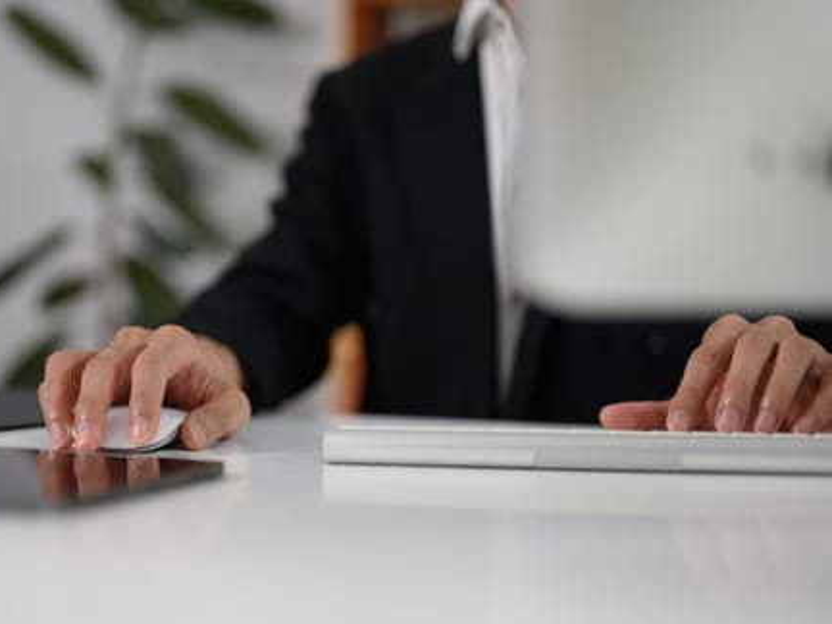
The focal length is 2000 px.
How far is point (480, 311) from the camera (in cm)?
165.3
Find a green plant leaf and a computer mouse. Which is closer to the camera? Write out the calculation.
Green plant leaf: pixel (214, 116), depth: about 272.8 cm
Computer mouse: pixel (124, 436), depth: about 108.6 cm
Depths: 108.6 < 272.8
Answer: computer mouse
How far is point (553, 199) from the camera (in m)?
0.847
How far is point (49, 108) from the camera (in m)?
2.959
